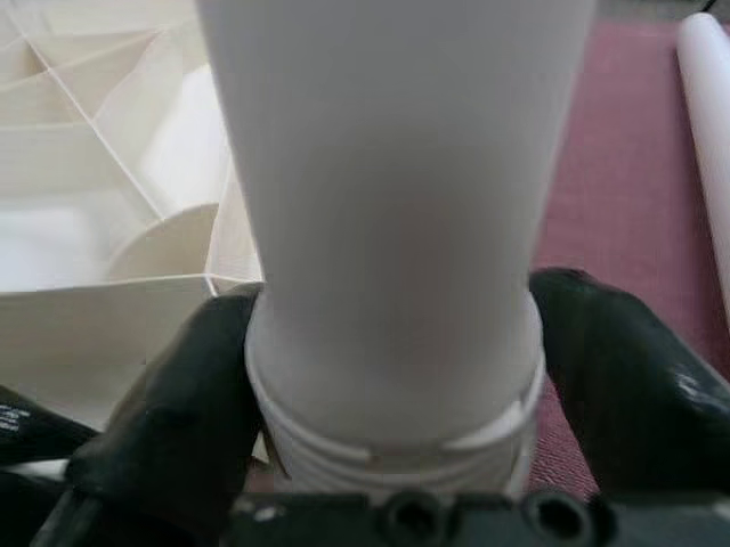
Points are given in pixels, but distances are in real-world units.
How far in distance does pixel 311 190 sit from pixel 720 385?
0.06 meters

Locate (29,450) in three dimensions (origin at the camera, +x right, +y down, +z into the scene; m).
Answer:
(-0.061, 0.034, 0.083)

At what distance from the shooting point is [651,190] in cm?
20.5

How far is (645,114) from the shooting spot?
0.832 ft

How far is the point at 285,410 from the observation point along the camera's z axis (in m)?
0.07

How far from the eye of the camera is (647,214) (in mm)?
194

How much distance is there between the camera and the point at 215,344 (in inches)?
2.52

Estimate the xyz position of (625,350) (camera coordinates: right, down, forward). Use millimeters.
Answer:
(36, 12, 64)

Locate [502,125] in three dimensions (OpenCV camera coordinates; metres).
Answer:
(0.016, -0.017, 0.055)

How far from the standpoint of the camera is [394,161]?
0.175ft

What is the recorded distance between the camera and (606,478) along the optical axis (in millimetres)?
63

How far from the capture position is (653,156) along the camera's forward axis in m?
0.22

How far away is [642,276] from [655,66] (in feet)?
0.67

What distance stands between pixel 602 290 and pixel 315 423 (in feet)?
0.16

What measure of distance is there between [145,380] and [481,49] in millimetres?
57

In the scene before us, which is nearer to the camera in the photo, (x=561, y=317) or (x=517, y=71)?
(x=517, y=71)

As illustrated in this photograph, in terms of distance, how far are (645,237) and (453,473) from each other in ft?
0.53

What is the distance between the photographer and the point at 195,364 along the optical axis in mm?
61
